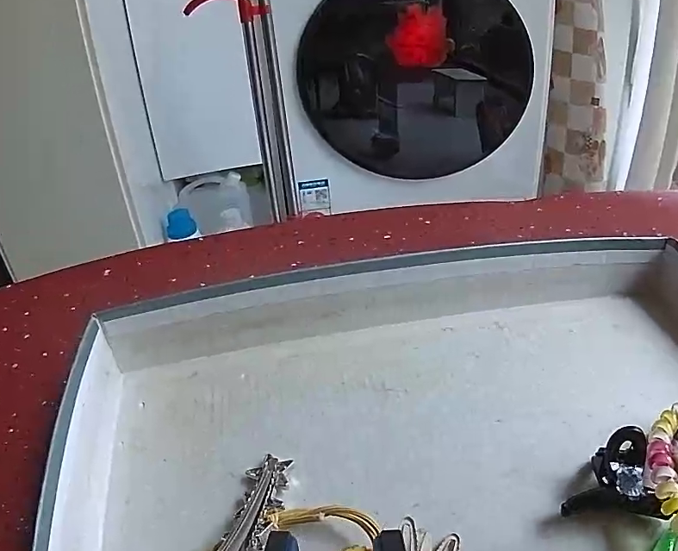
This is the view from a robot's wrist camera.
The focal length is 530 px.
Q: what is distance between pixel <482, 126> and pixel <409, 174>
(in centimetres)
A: 19.7
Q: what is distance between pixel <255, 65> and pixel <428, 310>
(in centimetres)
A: 70.3
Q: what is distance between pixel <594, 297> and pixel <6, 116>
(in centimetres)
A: 81.8
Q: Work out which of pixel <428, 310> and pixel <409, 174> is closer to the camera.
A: pixel <428, 310>
